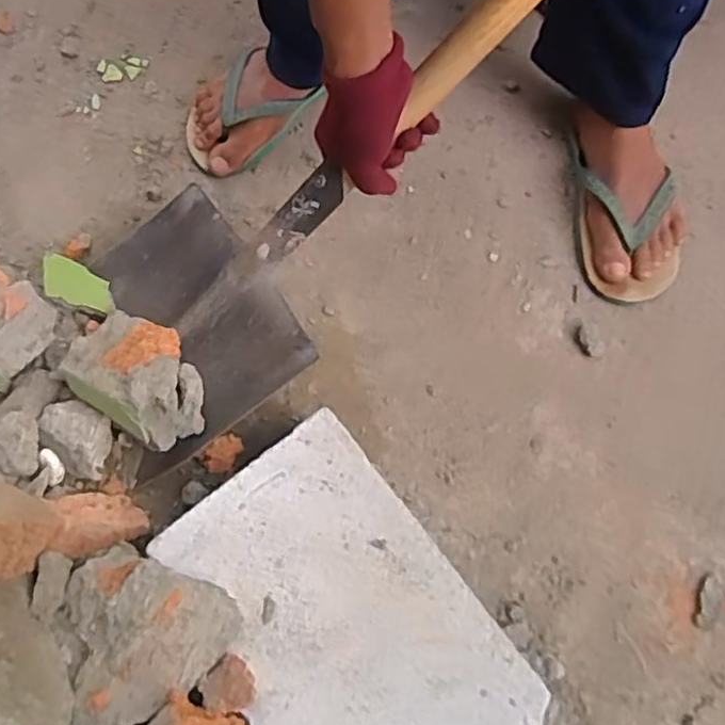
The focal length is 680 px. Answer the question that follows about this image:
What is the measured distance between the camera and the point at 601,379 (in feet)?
2.589

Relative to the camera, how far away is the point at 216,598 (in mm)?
556

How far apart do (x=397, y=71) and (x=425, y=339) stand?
1.049 ft

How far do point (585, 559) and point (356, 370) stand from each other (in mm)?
267

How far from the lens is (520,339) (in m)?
0.785

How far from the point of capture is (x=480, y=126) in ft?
2.765

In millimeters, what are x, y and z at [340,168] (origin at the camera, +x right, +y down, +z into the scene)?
(-19, -173, 593)

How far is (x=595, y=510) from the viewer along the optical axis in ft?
2.452

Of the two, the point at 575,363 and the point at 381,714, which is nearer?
the point at 381,714

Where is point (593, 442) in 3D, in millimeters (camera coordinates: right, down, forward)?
(222, 69, 769)

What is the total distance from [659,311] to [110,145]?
656mm

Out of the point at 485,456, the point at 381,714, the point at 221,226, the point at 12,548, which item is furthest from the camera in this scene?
the point at 485,456

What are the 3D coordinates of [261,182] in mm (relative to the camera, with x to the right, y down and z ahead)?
(-119, -215, 785)

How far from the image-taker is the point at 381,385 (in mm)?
745

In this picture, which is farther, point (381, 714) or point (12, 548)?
point (381, 714)

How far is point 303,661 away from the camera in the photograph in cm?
58.5

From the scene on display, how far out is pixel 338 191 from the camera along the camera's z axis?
602 mm

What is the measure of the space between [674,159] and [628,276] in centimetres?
20.7

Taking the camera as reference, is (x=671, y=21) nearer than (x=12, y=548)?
No

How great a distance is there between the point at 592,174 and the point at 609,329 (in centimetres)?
17.2

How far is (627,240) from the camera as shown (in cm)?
79.5

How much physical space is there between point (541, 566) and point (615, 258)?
32.9 cm

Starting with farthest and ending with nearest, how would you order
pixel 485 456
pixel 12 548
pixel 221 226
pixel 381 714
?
pixel 485 456 → pixel 221 226 → pixel 381 714 → pixel 12 548
